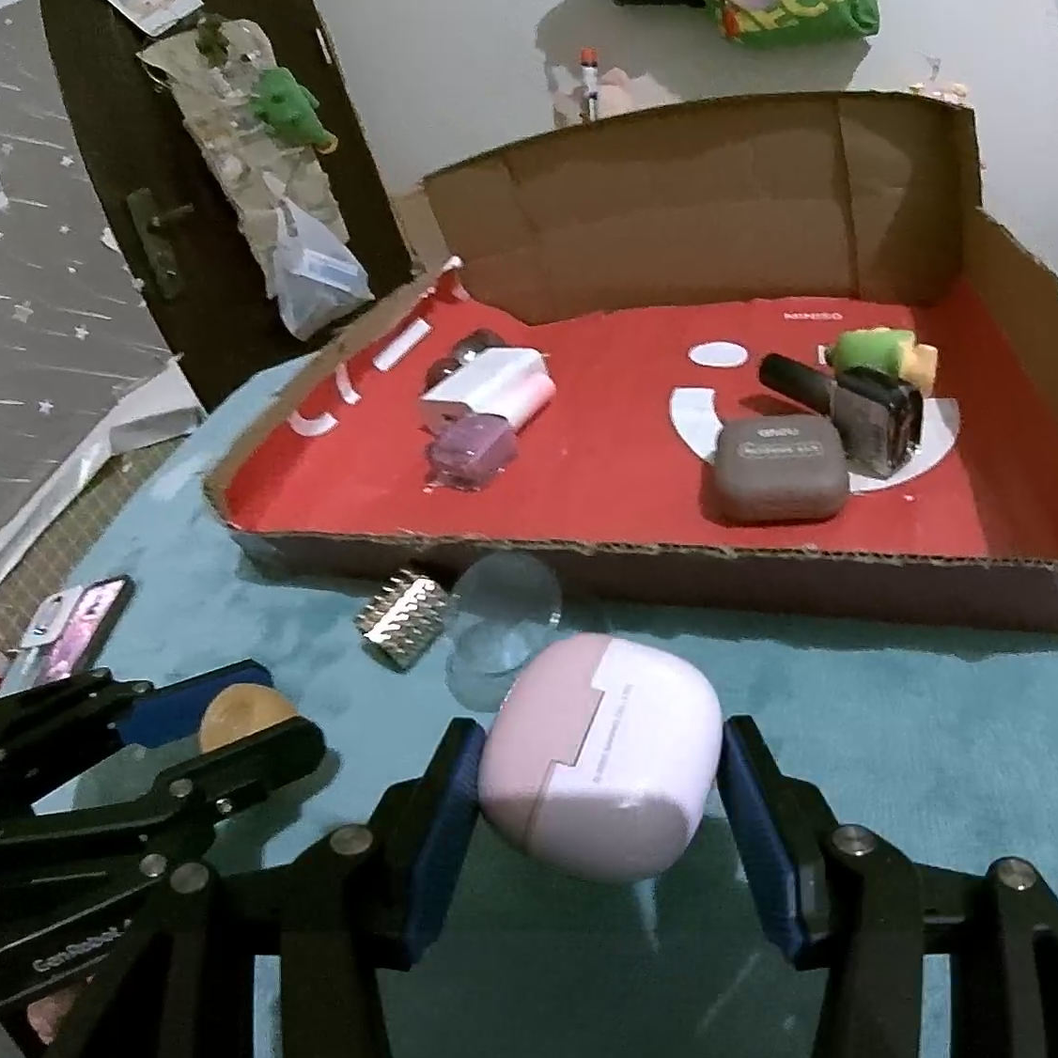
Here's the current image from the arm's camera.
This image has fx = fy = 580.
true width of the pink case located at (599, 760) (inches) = 1.8
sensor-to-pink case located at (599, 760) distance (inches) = 4.0
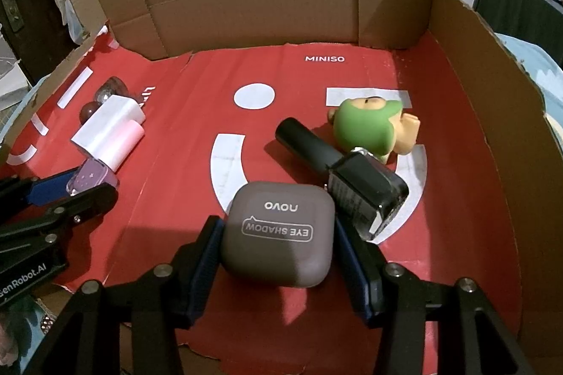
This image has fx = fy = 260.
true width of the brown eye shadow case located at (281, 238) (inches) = 1.8
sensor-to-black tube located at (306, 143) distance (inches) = 5.2
